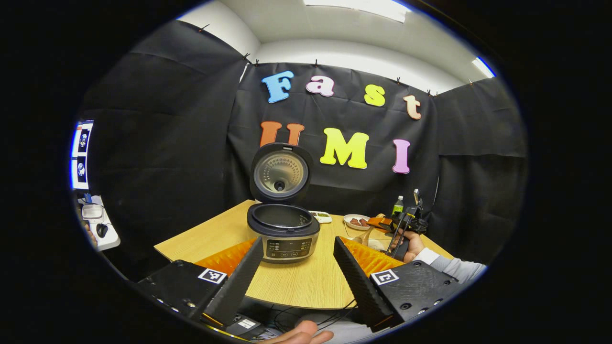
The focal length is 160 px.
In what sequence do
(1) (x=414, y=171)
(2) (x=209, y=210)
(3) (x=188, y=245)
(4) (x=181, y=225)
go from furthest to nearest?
(1) (x=414, y=171) > (2) (x=209, y=210) > (4) (x=181, y=225) > (3) (x=188, y=245)

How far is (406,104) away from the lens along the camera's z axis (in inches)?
39.42

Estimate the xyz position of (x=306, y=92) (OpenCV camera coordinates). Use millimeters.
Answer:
(4, -731, 1053)

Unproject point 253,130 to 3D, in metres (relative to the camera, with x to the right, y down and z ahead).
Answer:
(-0.391, -0.369, 1.054)

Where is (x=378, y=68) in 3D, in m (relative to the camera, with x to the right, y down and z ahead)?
(0.724, -1.186, 1.018)

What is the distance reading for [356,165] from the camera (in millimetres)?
1062

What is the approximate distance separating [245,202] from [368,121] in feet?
3.634

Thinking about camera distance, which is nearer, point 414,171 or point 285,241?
point 285,241

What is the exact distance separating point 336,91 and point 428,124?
0.903m

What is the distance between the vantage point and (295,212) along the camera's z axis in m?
0.549

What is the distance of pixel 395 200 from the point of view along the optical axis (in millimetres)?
1038

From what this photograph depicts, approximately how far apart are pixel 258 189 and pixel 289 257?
0.933 ft

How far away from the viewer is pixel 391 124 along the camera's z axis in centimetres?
102.6

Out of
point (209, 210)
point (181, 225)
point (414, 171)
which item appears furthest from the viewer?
point (414, 171)

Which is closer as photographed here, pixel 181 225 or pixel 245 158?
pixel 181 225

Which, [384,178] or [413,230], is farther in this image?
[384,178]

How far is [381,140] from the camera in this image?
1.046 m

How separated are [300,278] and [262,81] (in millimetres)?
1451

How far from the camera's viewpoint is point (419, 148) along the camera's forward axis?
1005 mm

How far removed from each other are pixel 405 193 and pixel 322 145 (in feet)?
2.639

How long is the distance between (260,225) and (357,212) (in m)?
0.861

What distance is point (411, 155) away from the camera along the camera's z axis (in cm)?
100.5

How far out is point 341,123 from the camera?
106.9 centimetres
